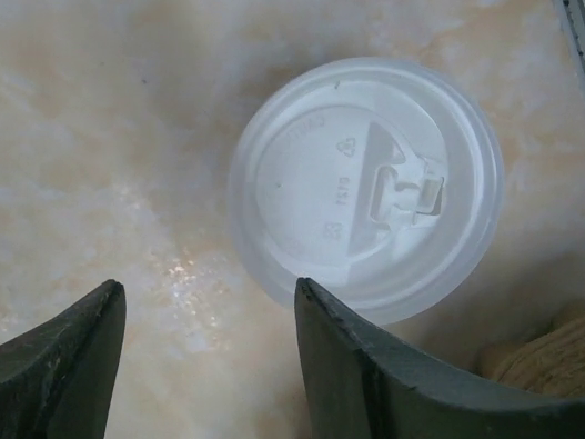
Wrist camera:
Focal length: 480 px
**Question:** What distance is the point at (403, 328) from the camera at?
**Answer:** ~24.6 centimeters

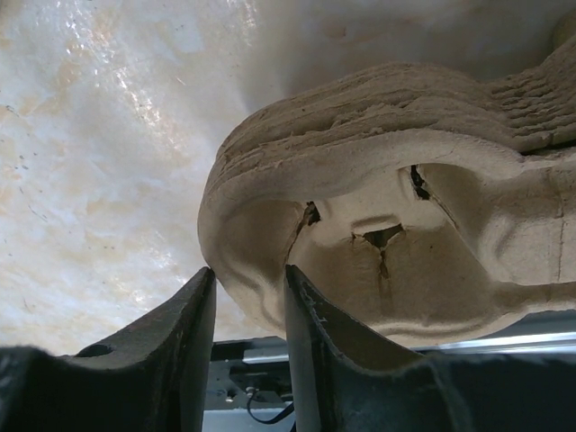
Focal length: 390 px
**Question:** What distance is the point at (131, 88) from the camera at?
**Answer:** ~17.5 centimeters

